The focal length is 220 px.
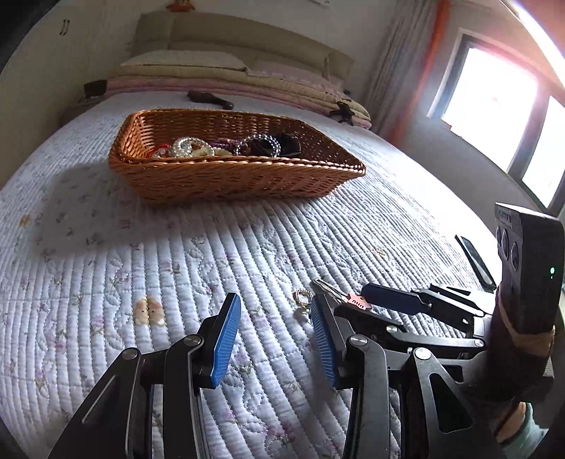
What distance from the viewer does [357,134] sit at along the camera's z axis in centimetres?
96.7

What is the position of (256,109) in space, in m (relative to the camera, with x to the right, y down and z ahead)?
(-0.078, -0.488, 0.699)

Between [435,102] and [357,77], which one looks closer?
[435,102]

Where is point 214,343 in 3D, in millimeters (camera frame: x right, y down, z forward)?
(-25, 41, 78)

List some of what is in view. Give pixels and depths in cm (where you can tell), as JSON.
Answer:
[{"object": "dark beaded bracelet", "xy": [260, 143]}, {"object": "quilted bedspread", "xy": [177, 265], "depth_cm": 15.1}, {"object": "wicker basket", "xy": [233, 177], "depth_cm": 18.2}]

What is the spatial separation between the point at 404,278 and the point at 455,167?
1.857 m

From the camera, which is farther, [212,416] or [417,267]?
[417,267]

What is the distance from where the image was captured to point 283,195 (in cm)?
25.5

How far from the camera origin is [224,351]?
0.274 ft

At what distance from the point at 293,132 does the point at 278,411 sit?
384mm

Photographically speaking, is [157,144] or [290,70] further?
[290,70]

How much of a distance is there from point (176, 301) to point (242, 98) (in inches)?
42.16

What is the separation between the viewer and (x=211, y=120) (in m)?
0.277

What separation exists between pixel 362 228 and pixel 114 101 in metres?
0.929

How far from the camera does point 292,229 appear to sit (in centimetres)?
21.9

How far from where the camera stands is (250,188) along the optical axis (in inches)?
8.41

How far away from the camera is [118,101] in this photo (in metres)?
0.523

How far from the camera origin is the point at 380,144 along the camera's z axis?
1016 mm
